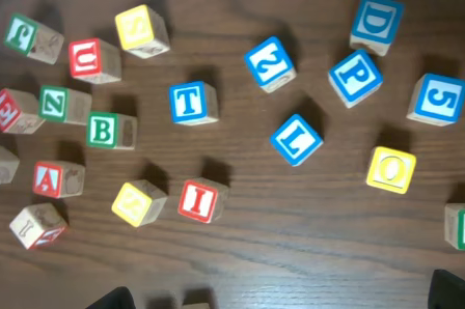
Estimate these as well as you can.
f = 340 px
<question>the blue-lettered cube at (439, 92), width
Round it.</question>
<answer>3 cm</answer>
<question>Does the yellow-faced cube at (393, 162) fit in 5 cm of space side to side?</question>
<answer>yep</answer>
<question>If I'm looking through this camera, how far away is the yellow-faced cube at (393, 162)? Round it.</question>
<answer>25 cm</answer>
